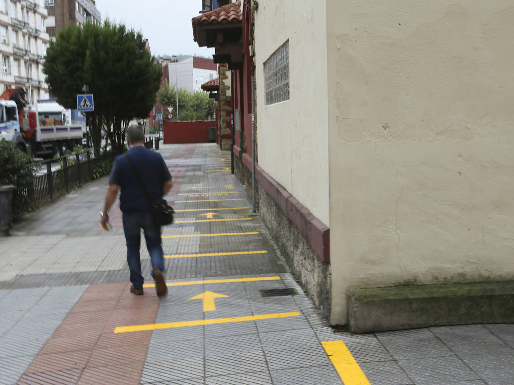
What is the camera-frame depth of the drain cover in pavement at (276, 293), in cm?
557.0
